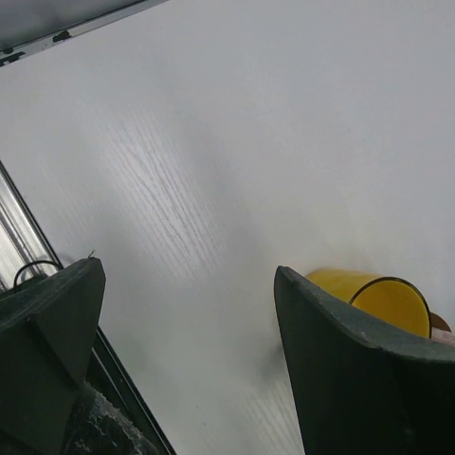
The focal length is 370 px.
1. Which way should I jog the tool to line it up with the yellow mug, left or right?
Right
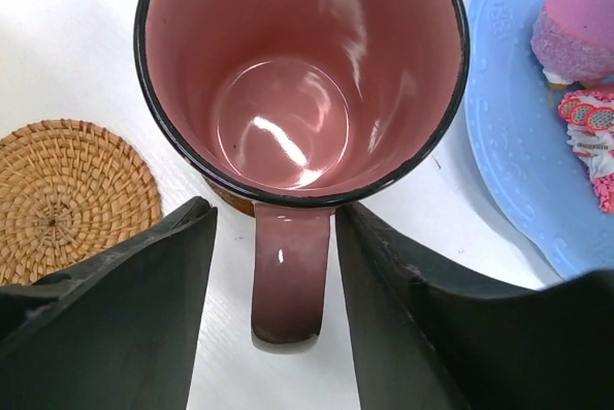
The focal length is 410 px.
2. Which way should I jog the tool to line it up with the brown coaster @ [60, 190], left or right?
Left
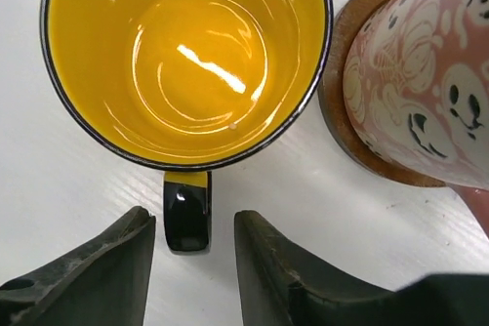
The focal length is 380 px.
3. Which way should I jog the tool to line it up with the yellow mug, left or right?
Left
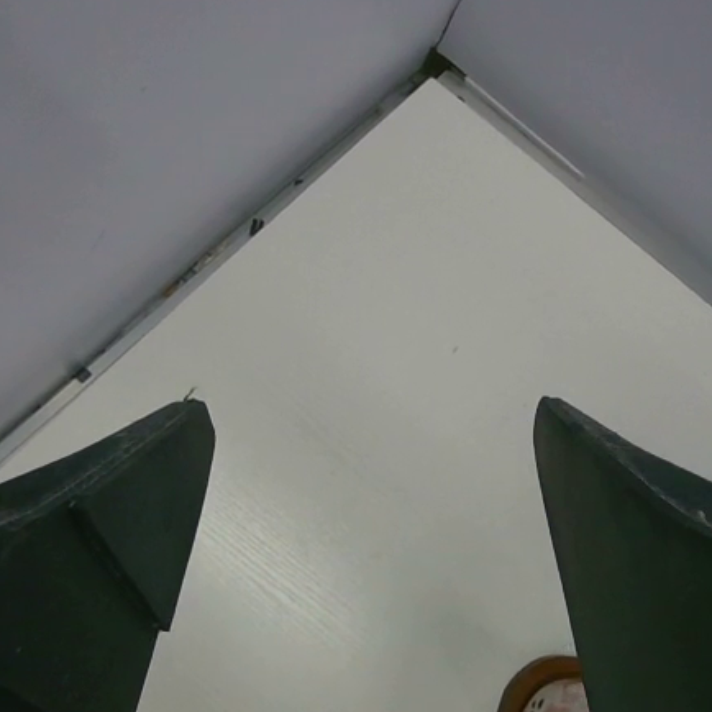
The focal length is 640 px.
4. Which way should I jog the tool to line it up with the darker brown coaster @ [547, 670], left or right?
Right
